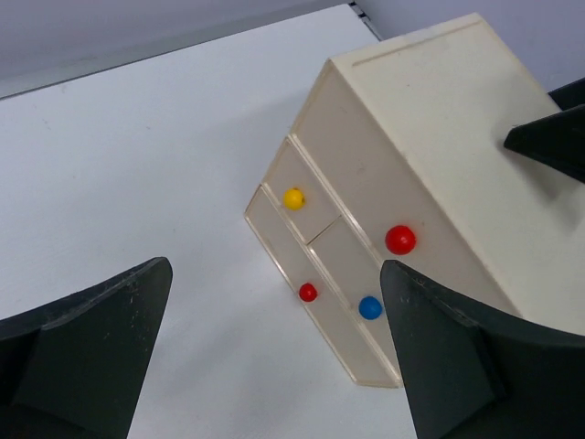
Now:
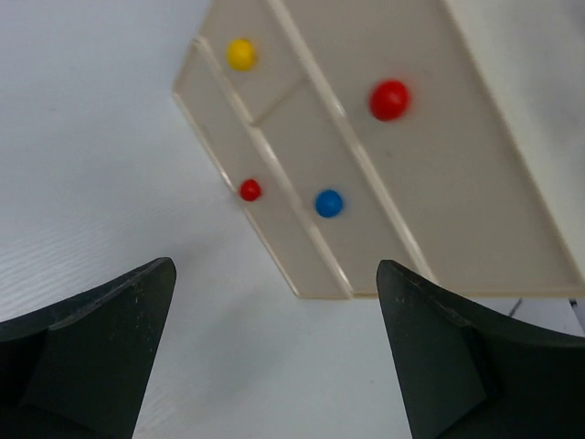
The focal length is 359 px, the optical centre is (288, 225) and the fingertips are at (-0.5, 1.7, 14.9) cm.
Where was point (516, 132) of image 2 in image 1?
[489, 267]
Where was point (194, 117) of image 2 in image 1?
[261, 234]
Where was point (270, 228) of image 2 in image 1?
[327, 321]
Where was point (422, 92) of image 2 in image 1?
[423, 238]
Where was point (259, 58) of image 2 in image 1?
[306, 201]
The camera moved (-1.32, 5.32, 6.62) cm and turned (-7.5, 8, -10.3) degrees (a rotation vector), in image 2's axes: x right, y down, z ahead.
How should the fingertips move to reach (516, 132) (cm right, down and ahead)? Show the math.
Match in image 1: (489, 267)
Lens distortion: small
Without the rotation = (489, 267) rotated by (7.5, -8, 10.3) degrees = (420, 247)
Parallax in y = 247 - 132 = 115 px
Pixels from centre = 247 - 225 = 22 px
Depth = (focal length · move down - pixels from centre · move ahead) / parallax = (359 · 5.32 - 22 · 6.62) / 115 = (1909.88 - 145.64) / 115 = 1764.24 / 115 = 15.3 cm
Right of the camera ≈ 9.9 cm
Down from the camera ≈ -4.0 cm
From the fingertips = (right, down, depth) - fingertips = (9.9, -4.0, 15.3) - (-0.5, 1.7, 14.9) = (10.4, -5.7, 0.4) cm
Between the fingers? no
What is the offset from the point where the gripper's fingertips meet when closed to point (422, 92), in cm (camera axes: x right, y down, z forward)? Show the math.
Match in image 1: (423, 238)
Lens distortion: small
Without the rotation = (423, 238) rotated by (7.5, -8, 10.3) degrees = (368, 210)
Parallax in y = 210 - 92 = 118 px
Pixels from centre = 210 - 225 = -15 px
Depth = (focal length · move down - pixels from centre · move ahead) / parallax = (359 · 5.32 - (-15) · 6.62) / 118 = (1909.88 - (-99.3)) / 118 = 2009.18 / 118 = 17.0 cm
Right of the camera = (x - centre x) · depth / focal length = (422 - 288) · 17.0 / 359 = 6.3 cm
Down from the camera = (y - centre y) · depth / focal length = (92 - 225) · 17.0 / 359 = -6.3 cm
From the fingertips = (right, down, depth) - fingertips = (6.3, -6.3, 17.0) - (-0.5, 1.7, 14.9) = (6.8, -8.0, 2.1) cm
Between the fingers? no
